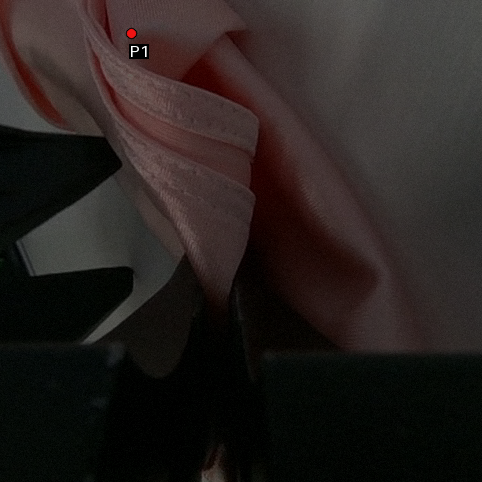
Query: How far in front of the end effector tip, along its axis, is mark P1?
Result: ~1.1 inches.
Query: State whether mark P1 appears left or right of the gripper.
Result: Left.
